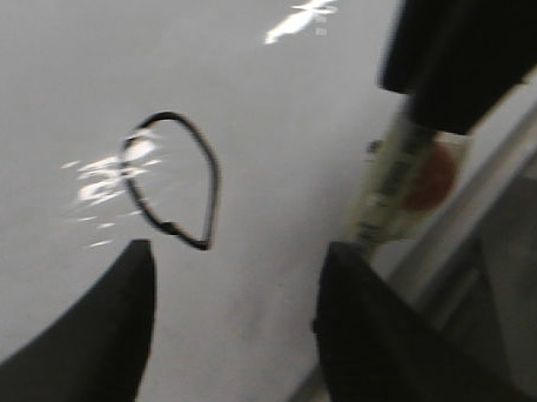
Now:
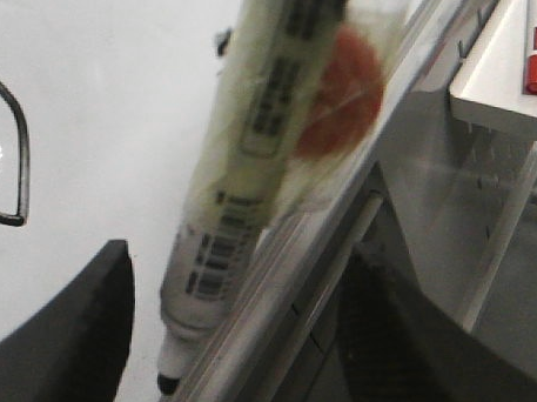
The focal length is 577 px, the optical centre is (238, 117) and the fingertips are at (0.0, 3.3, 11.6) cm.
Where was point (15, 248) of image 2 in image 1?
[200, 266]
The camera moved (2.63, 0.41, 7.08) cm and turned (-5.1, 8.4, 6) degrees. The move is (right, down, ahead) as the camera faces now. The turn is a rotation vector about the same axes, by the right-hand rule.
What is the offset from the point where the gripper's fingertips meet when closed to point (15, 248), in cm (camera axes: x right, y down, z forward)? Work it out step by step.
Match in image 1: (200, 266)
Lens distortion: small
Corrected for the turn = (200, 266) rotated by (5.1, -8.4, -6) degrees = (129, 222)
Parallax in x = 129 − 15 = 114 px
Pixels from centre = 129 − 238 = -109 px
Depth = (focal length × move right − pixels from centre × move ahead) ÷ parallax = (577 × 2.63 − (-109) × 7.08) ÷ 114 = (1517.51 − (-771.72)) ÷ 114 = 2289.23 ÷ 114 = 20.1 cm
Right of the camera = (x − centre x) × depth ÷ focal length = (15 − 238) × 20.1 ÷ 577 = -7.8 cm
Down from the camera = (y − centre y) × depth ÷ focal length = (248 − 117) × 20.1 ÷ 577 = 4.6 cm
Offset = (right, down, depth) − fingertips = (-7.8, 4.6, 20.1) − (0.0, 3.3, 11.6) = (-7.8, 1.3, 8.5) cm
Would closing now pinch that exact spot? no
